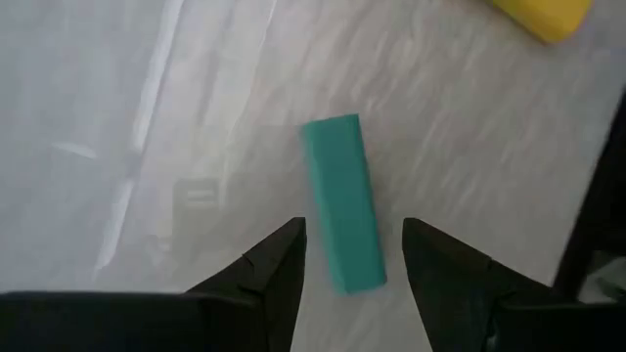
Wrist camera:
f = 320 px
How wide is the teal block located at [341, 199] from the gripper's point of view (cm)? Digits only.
2.4
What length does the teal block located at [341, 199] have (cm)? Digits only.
7.5
